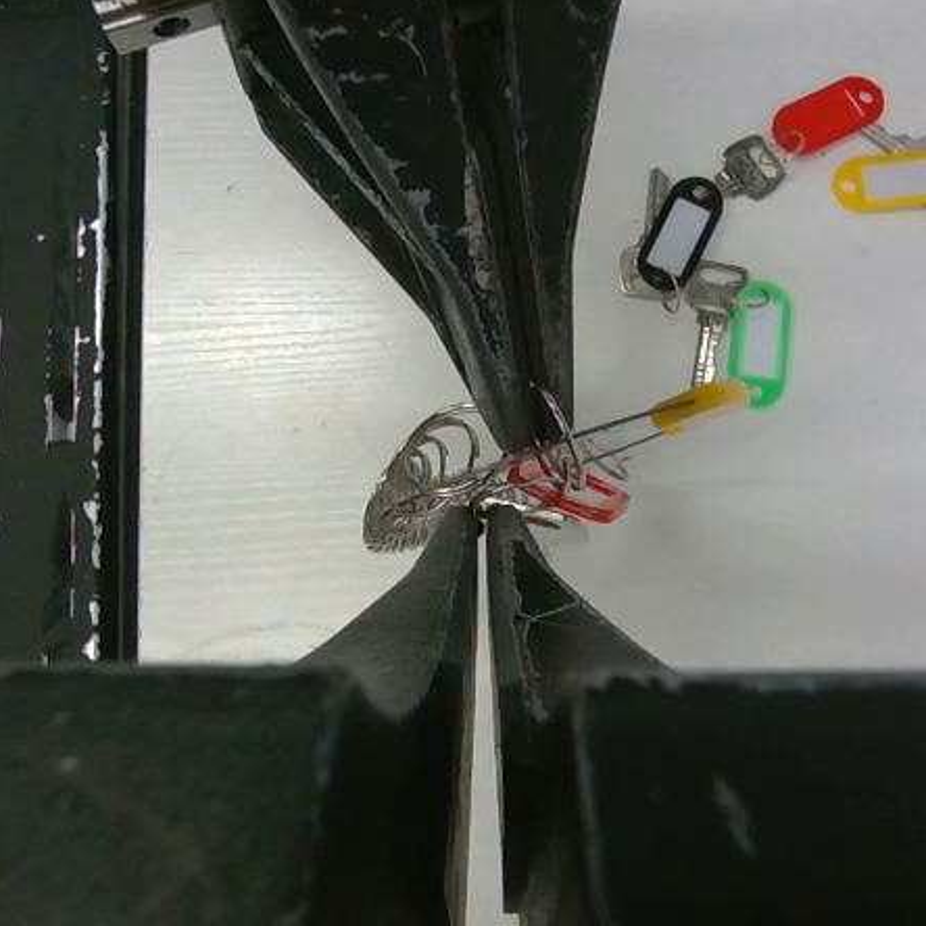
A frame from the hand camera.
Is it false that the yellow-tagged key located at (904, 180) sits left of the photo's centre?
yes
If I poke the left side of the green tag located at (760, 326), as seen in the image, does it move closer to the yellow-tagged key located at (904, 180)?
yes
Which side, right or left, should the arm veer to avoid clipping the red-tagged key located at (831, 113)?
left
